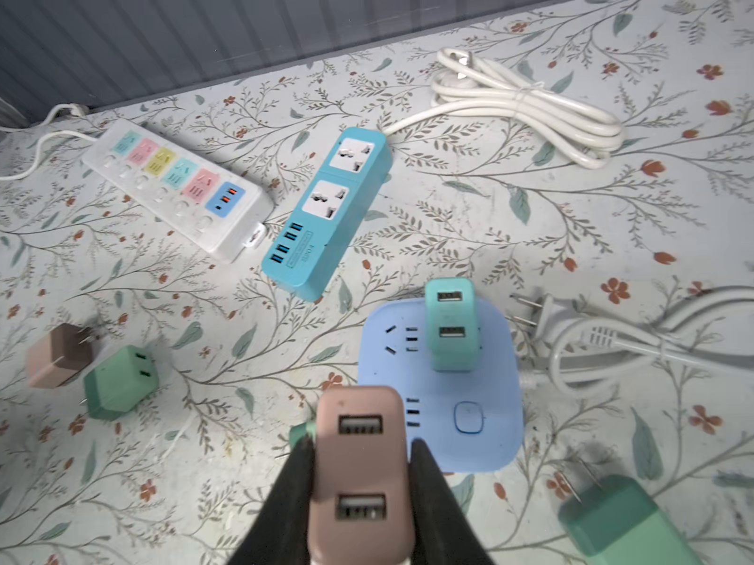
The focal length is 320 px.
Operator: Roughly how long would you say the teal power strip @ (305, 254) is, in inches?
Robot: 6.3
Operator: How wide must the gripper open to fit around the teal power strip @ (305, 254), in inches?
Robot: 2.2
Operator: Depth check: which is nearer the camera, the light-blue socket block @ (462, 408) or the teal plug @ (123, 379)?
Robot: light-blue socket block
